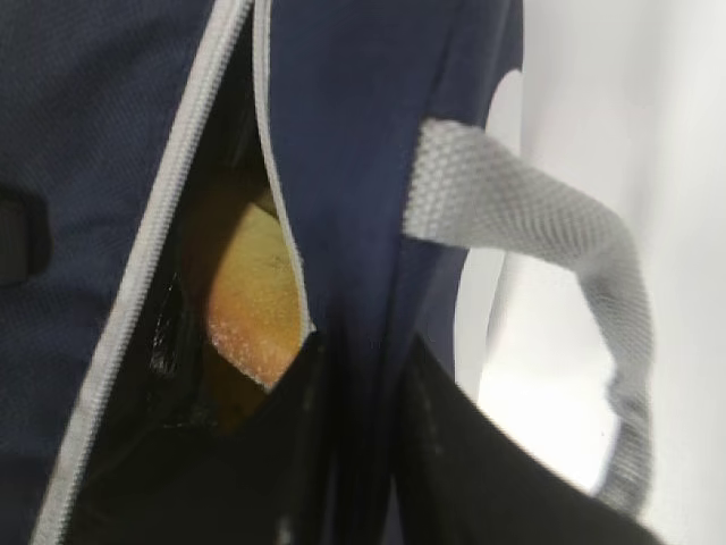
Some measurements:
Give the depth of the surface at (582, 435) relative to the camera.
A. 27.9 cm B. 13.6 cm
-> A.
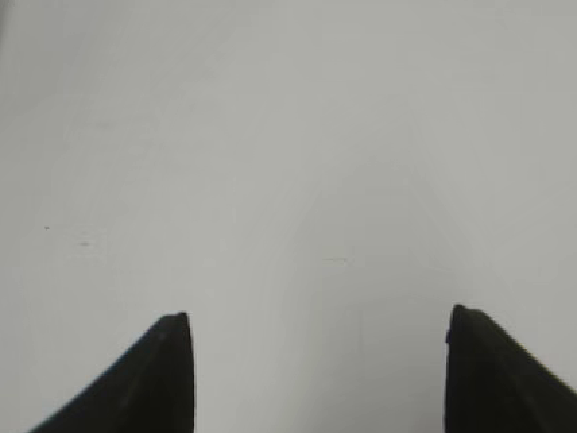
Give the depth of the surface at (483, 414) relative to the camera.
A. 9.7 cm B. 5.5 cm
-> A.
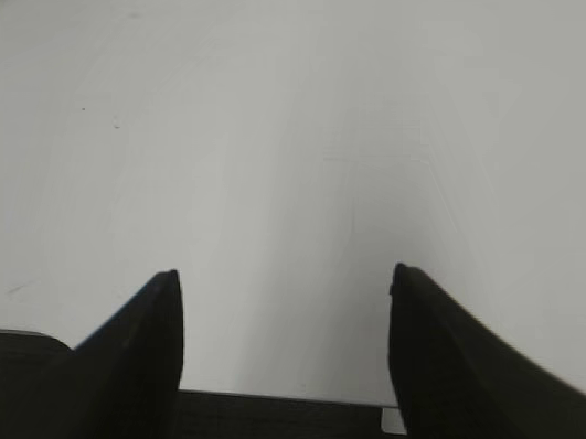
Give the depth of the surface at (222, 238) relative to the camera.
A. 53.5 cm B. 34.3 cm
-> B.
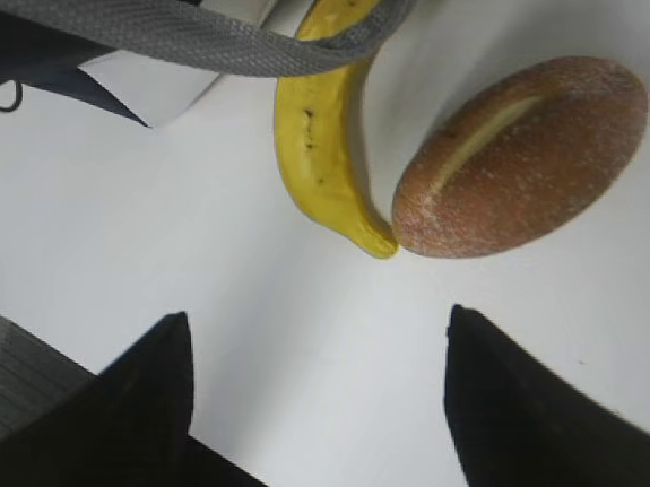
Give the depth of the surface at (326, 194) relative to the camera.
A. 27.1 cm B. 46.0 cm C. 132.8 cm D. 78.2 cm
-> A.
